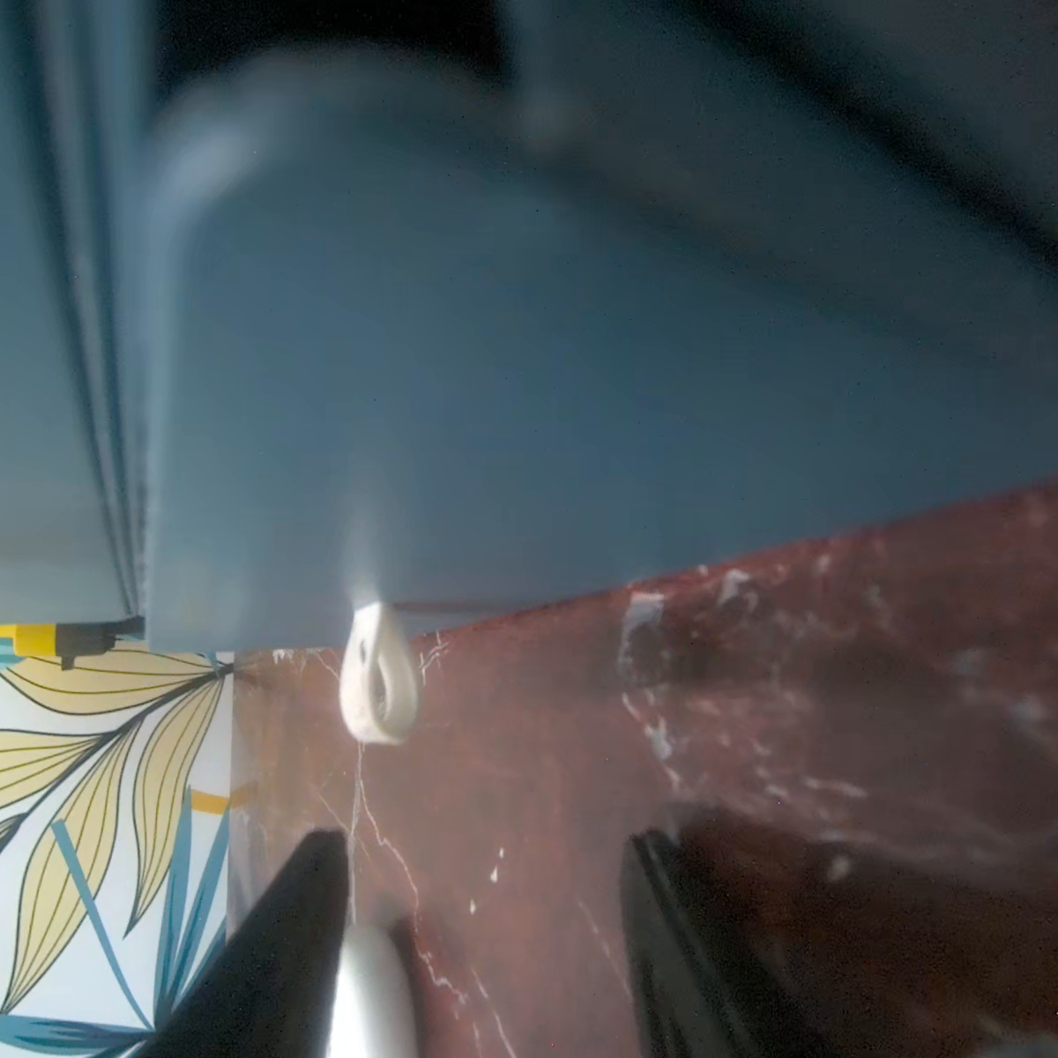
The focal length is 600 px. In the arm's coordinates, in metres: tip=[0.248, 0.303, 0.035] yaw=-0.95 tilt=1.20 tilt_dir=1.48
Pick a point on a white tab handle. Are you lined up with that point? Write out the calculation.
White tab handle: pixel (377, 683)
Where the gripper would land if it went straight down: (610, 837)
Error right in the image ≈ -0.006 m
Error up in the image ≈ 0.025 m
Image right, in the arm's axes = (cos(yaw), sin(yaw)) = (cos(-0.95), sin(-0.95)) = (0.582, -0.813)
Image up, in the arm's axes = (-sin(yaw), cos(yaw)) = (0.813, 0.582)
Move = error right × image right + error up × image up = -0.006 × (0.582, -0.813) + 0.025 × (0.813, 0.582) = (0.017, 0.019) m
Target = tip + move = (0.248, 0.303) + (0.017, 0.019) = (0.265, 0.322) m
Distance to move = √(0.017² + 0.019²) = 0.025 m
Lined up (within 0.02 m)? 0.025 ≥ 0.02, so no
